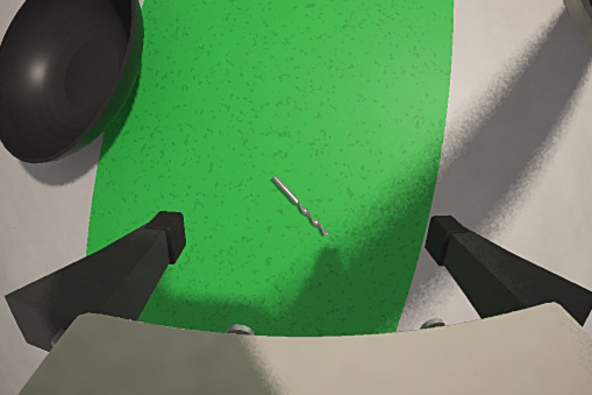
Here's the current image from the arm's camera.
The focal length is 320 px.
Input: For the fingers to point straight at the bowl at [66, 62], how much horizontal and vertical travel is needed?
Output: left: 22.0 cm and up: 9.0 cm
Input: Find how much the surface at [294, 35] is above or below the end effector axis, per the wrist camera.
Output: up: 9.5 cm
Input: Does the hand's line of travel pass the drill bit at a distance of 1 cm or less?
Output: no
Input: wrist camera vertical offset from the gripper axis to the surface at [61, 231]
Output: down: 6.5 cm
